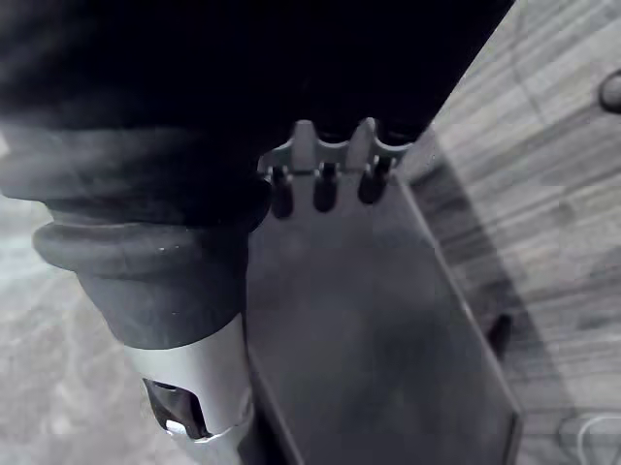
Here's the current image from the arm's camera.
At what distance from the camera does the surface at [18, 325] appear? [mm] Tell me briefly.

Estimated at 319 millimetres.

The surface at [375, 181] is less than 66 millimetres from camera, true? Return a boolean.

false

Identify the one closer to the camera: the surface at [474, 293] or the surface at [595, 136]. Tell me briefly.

Going with the surface at [595, 136].

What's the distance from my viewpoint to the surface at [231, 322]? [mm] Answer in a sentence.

The surface at [231, 322] sits about 71 millimetres away.

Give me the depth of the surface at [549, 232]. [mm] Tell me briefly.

513 millimetres.

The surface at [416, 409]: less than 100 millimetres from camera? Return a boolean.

false

